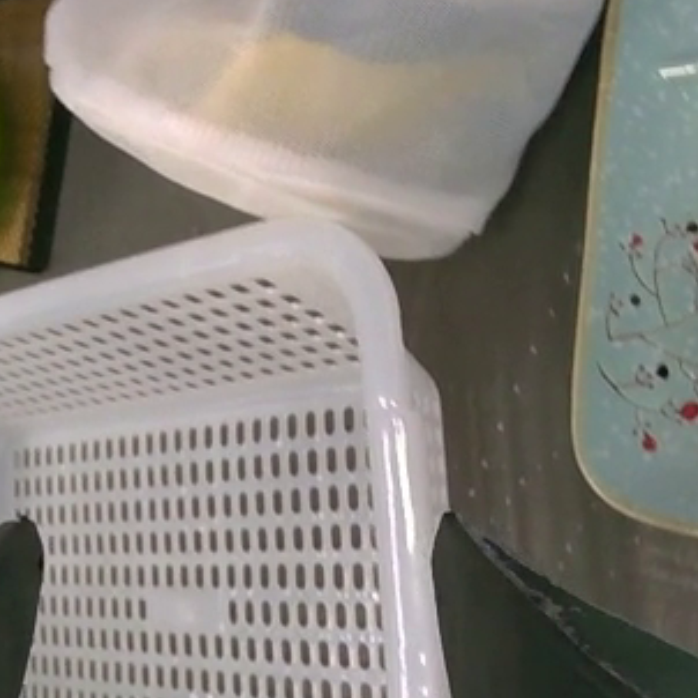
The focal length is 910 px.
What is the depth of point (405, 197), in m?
0.281
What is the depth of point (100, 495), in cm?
46.2
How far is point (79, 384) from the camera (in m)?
0.416
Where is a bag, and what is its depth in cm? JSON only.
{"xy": [354, 58], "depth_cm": 25.2}
